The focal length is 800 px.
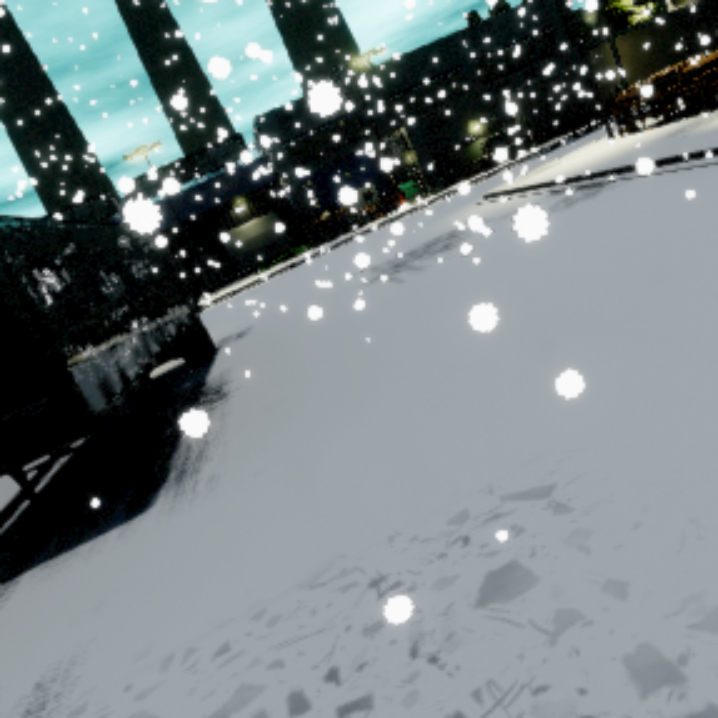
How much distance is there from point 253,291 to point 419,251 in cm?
1976

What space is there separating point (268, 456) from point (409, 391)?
195 cm

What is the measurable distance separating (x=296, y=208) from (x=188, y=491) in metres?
56.8

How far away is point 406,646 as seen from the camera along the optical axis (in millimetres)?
4697

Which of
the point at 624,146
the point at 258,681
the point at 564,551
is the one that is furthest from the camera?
the point at 624,146

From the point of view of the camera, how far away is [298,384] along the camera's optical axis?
45.9ft

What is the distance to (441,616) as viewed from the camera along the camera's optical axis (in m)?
4.81

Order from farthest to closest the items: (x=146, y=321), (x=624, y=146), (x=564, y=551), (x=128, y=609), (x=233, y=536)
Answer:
(x=624, y=146), (x=146, y=321), (x=233, y=536), (x=128, y=609), (x=564, y=551)

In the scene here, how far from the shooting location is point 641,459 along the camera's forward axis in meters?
5.50

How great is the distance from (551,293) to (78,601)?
24.4ft

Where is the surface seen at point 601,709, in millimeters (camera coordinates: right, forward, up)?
(1102, 3467, -1585)

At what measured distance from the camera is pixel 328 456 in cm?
914

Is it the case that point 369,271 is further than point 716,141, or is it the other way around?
point 369,271

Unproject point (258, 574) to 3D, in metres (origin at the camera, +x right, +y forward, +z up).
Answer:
(-0.80, 6.82, -1.82)

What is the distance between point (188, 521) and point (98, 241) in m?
8.23

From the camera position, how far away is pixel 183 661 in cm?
595

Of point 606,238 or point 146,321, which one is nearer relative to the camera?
point 606,238

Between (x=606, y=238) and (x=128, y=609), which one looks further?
(x=606, y=238)

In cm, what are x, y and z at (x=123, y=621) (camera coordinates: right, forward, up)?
(-201, 726, -231)

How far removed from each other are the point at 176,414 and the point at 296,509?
940cm

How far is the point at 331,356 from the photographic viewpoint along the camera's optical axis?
49.6 ft

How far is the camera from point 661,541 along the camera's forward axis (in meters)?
4.45

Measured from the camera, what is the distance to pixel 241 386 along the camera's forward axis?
54.0 ft
